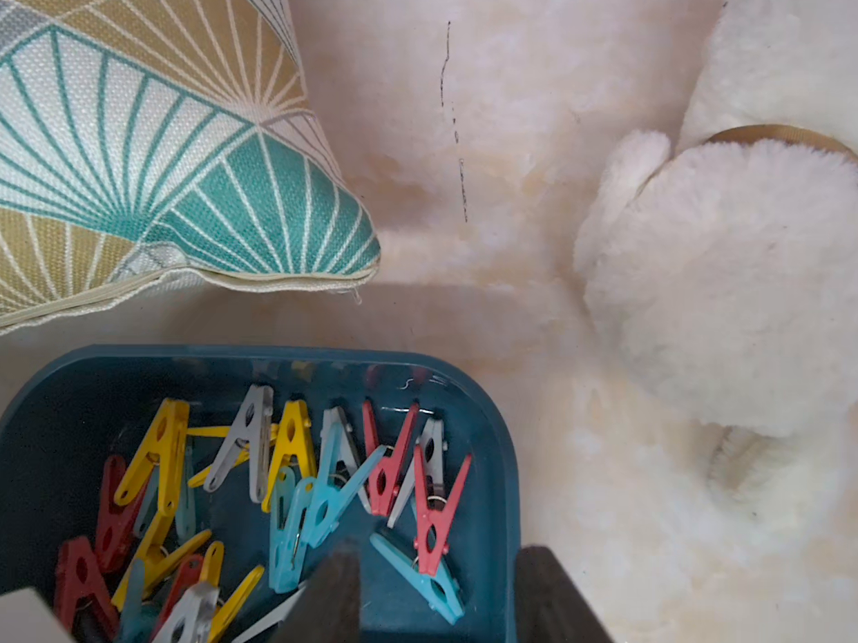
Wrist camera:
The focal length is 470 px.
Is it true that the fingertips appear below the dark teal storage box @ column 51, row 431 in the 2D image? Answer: yes
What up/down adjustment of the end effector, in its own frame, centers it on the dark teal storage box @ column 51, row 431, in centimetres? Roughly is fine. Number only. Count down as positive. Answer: 7
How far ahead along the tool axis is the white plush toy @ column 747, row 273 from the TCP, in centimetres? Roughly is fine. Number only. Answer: 9
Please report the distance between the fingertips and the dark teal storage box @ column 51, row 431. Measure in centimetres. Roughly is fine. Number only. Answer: 24
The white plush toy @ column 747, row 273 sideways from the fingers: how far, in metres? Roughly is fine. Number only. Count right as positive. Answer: 0.11
